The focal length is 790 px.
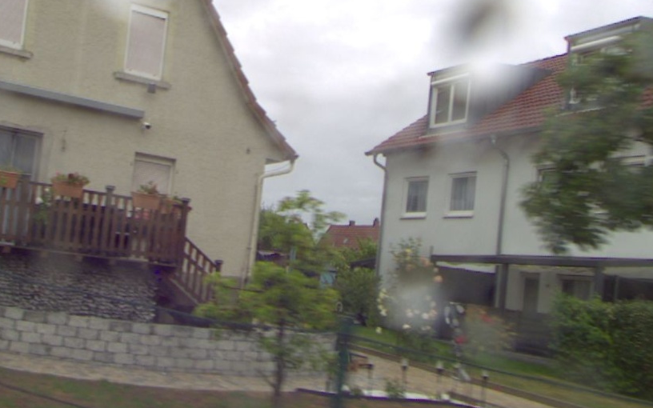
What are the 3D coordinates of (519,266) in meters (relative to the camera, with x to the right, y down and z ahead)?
(4.35, 1.40, 18.97)

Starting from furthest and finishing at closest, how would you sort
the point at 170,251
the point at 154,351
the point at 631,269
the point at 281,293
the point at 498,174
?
the point at 498,174
the point at 631,269
the point at 170,251
the point at 154,351
the point at 281,293

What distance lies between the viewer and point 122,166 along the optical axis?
14694 mm

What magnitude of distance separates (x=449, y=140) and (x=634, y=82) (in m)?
18.5

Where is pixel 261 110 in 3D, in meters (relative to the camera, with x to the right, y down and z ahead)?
(-1.36, -1.85, 16.15)

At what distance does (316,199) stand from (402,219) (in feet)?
62.8

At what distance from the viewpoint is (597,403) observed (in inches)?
495

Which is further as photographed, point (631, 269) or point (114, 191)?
point (631, 269)

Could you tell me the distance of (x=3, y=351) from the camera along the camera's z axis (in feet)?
29.9

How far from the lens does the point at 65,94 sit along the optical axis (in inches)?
549

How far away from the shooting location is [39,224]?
1123 centimetres

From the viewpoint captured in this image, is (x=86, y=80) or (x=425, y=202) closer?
(x=86, y=80)

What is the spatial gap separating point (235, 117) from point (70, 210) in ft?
17.6

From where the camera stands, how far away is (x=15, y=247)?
433 inches

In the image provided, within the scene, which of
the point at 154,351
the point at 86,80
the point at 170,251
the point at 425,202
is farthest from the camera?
the point at 425,202

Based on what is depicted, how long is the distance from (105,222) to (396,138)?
54.3 feet

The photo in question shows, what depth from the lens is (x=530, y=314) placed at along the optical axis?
59.4 feet

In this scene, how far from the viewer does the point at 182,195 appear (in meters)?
15.4

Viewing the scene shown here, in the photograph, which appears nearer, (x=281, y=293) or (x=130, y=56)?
(x=281, y=293)

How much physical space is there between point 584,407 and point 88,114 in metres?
9.52

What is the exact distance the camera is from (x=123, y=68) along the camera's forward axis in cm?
1480

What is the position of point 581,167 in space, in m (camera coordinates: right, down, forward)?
(1.76, -0.24, 5.89)

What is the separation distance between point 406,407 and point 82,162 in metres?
7.89
